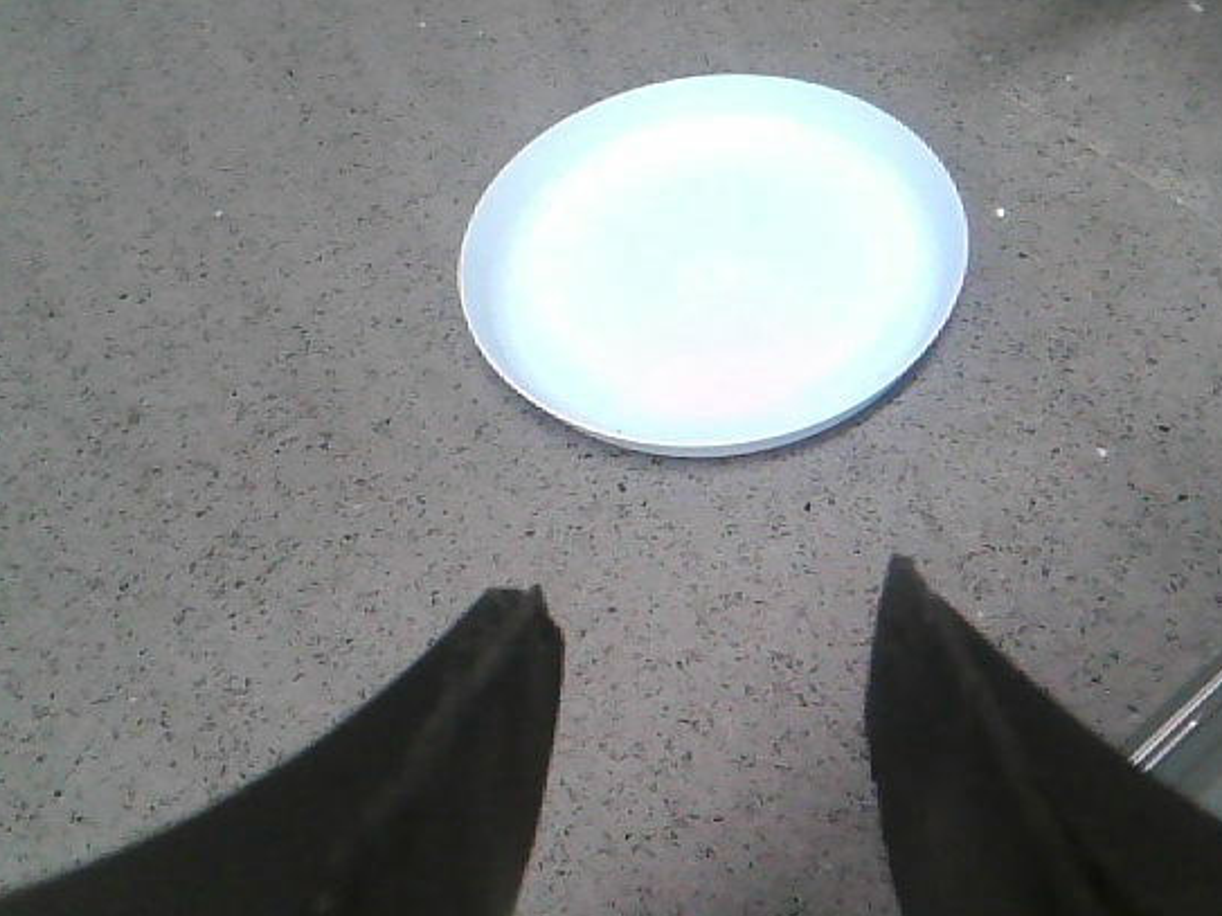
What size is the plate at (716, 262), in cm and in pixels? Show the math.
True size ≈ 18.0 cm
Opposite edges: (460, 265), (964, 265)
Size in pixels = 964 - 460 = 504 px
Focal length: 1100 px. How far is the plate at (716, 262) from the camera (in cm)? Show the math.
Distance from the camera = focal length · true size / size in pixels = 1100 · 18.0 / 504 = 39.3 cm
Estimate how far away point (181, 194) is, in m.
0.468
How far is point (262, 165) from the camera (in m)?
0.475
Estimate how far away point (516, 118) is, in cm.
47.9
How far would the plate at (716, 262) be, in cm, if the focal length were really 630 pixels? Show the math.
Distance from the camera = focal length · true size / size in pixels = 630 · 18.0 / 504 = 22.5 cm
